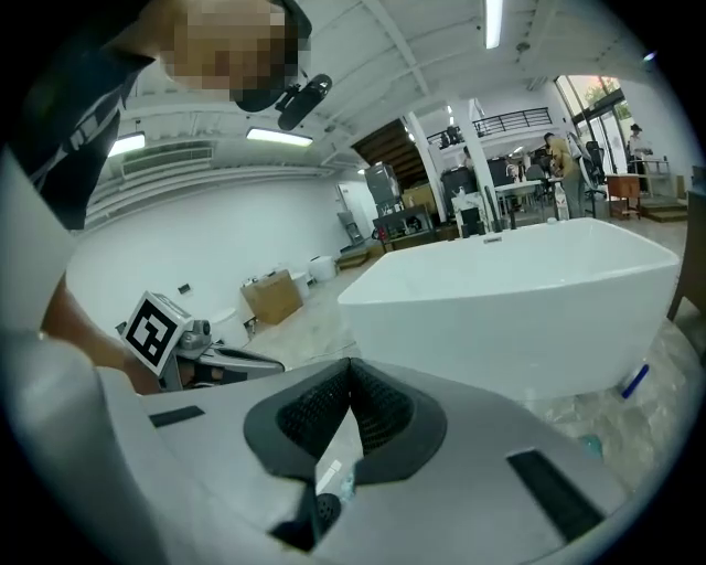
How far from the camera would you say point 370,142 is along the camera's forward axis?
309.9 centimetres

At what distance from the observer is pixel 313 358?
50.10 inches

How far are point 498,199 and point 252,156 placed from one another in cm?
423.7

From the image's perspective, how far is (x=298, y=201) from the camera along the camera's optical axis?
11.283 ft

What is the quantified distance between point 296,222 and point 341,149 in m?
1.869

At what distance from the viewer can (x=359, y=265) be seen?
361.0 centimetres

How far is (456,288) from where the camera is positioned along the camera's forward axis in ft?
2.804

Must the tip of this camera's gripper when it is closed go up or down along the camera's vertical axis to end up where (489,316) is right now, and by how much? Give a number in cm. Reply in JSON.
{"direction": "down", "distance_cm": 4.9}

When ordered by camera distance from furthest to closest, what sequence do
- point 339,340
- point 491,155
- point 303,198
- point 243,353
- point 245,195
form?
point 491,155 > point 303,198 > point 245,195 > point 339,340 > point 243,353

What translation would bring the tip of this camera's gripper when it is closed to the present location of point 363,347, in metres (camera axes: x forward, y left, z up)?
(0.666, -0.042, -0.267)

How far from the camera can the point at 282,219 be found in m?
3.119

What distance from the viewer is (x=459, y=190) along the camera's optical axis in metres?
2.126

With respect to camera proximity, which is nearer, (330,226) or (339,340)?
(339,340)

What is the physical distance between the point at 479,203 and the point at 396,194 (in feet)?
5.551

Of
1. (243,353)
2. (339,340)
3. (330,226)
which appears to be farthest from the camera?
(330,226)

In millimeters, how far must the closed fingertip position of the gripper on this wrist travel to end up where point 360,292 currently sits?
699

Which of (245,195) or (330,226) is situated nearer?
(245,195)

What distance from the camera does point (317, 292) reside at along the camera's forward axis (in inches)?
113.23

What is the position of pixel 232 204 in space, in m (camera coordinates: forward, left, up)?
(2.344, 2.164, 1.337)

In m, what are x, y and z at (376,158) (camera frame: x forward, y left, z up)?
(3.451, -0.490, 2.969)

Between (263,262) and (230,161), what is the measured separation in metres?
1.911

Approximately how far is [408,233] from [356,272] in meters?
1.243

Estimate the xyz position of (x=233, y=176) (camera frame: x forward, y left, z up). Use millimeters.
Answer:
(2044, 1985, 1701)

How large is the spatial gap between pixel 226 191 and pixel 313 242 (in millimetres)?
2043

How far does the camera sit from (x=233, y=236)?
2363mm

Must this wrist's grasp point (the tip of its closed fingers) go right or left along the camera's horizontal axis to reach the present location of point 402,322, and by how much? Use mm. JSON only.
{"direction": "right", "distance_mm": 172}
